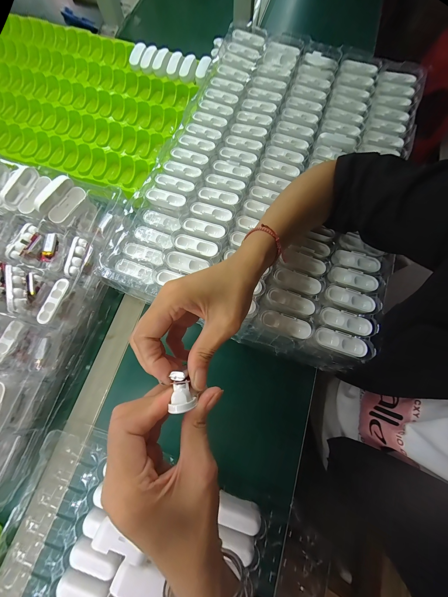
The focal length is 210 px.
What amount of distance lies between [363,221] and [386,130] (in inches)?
10.86

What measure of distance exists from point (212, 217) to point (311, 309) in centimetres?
19.8

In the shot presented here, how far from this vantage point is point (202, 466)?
0.490 ft

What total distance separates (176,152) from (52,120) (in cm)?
33.0

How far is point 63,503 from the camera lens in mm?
289

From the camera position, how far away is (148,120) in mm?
484

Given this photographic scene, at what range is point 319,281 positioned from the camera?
303 millimetres

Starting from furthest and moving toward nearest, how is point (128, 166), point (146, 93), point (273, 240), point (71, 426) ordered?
point (146, 93), point (128, 166), point (71, 426), point (273, 240)

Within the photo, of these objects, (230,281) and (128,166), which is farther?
(128,166)

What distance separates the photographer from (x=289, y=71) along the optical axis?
1.363 ft

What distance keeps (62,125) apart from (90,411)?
582 millimetres

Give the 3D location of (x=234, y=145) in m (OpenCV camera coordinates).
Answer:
(0.018, -0.268, 0.377)

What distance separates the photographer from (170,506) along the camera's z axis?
133 millimetres

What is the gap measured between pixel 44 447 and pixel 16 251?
27.9cm

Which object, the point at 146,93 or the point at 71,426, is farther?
the point at 146,93

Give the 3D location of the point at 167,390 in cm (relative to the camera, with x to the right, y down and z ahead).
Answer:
(-4.2, 7.0, 16.2)

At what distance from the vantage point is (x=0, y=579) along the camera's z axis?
264 mm

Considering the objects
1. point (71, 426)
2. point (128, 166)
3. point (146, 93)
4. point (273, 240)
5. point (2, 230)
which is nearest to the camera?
point (273, 240)

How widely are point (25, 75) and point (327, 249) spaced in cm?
75.1

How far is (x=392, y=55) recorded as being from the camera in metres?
0.418

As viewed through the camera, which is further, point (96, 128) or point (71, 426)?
point (96, 128)

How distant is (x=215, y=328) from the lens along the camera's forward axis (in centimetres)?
17.2

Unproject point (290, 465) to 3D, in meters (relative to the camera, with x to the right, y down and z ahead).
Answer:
(0.097, 0.242, 0.311)
